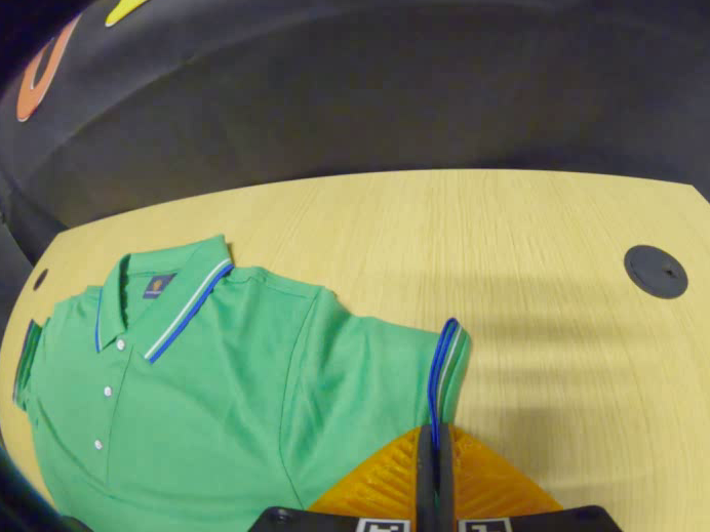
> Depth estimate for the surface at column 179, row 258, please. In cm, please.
It's roughly 27.3 cm from the lens.
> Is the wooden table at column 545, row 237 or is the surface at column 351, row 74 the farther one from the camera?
The surface at column 351, row 74 sits farther back.
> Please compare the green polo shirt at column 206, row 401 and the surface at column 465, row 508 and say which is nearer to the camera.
The surface at column 465, row 508 is the nearer one.
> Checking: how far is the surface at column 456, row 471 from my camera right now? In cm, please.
It's about 8.8 cm away.
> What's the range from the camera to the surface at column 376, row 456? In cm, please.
About 10.6 cm from the camera.
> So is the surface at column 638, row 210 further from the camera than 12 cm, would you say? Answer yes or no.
yes
